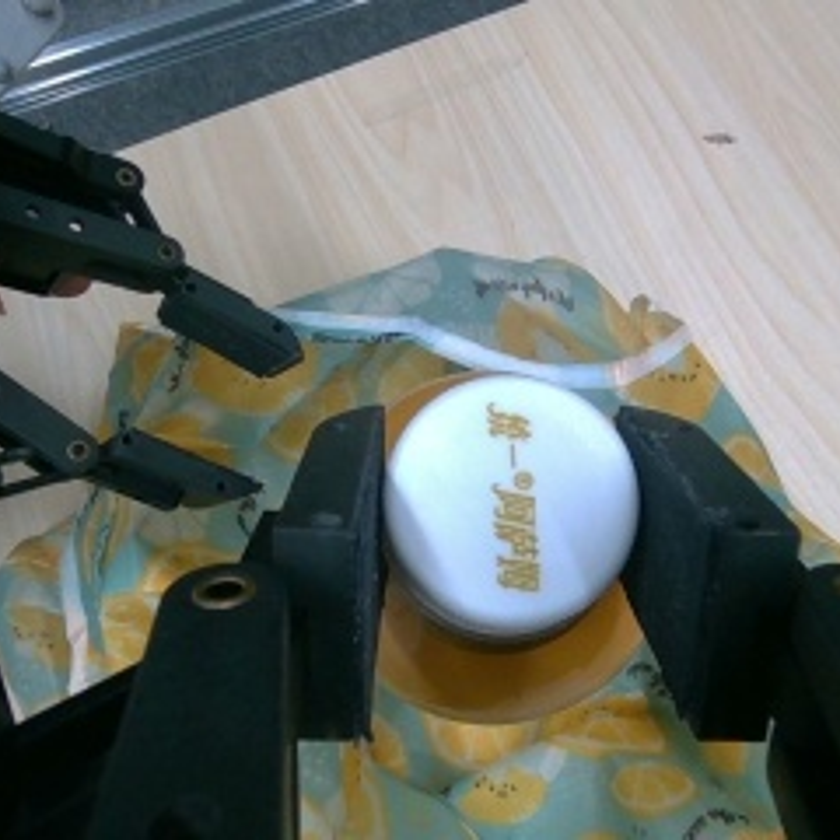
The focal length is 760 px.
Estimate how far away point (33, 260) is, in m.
0.202
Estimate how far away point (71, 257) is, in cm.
20.2
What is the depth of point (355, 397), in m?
0.283
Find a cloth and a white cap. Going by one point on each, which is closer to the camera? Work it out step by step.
Cloth: pixel (600, 771), depth ≈ 24.8 cm
White cap: pixel (512, 484), depth ≈ 9.1 cm
Compare the depths: 9.1 < 24.8
Answer: white cap
